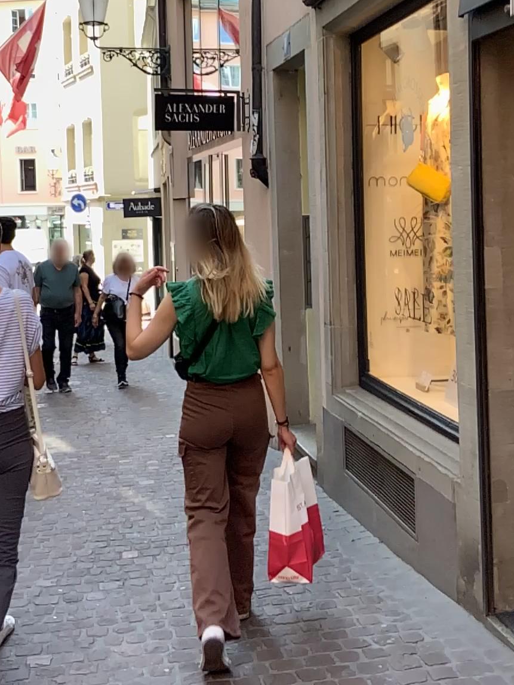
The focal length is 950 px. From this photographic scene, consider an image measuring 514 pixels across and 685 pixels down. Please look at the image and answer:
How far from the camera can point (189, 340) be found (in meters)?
3.48

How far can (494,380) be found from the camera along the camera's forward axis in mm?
3638

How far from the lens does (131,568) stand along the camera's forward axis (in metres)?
4.46

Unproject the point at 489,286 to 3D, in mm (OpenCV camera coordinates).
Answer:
(873, -211, 3602)

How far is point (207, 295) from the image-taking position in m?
3.43

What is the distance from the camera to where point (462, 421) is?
147 inches

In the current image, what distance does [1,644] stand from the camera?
11.8ft

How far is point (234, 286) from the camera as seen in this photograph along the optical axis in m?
3.43

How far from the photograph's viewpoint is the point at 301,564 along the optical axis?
12.3ft

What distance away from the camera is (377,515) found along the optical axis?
16.0 feet

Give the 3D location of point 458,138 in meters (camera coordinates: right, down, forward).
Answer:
(0.75, -0.76, 3.54)

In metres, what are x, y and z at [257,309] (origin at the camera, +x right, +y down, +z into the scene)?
(0.00, -0.12, 3.52)
